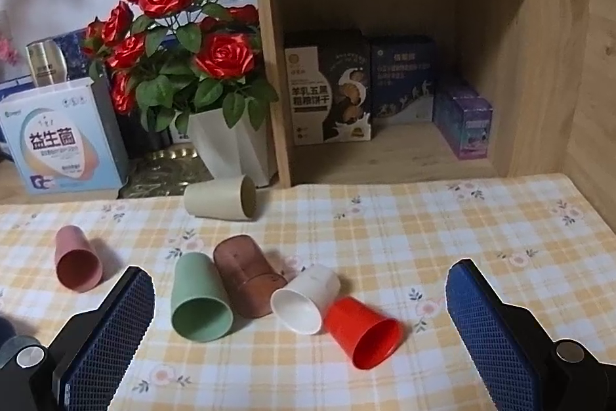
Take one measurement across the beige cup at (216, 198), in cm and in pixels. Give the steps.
True span ≈ 11.5 cm
Opposite edges: (184, 198), (256, 198)
Span in pixels = 256 - 184 = 72 px
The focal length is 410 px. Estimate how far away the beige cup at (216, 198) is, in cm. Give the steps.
Distance from the camera = focal length * true span / span in pixels = 410 * 11.5 / 72 = 65.5 cm
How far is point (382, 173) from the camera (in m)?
0.756
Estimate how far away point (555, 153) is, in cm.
64.7
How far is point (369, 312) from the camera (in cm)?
38.8
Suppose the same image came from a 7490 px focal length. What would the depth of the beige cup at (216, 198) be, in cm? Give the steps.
Distance from the camera = focal length * true span / span in pixels = 7490 * 11.5 / 72 = 1196.3 cm
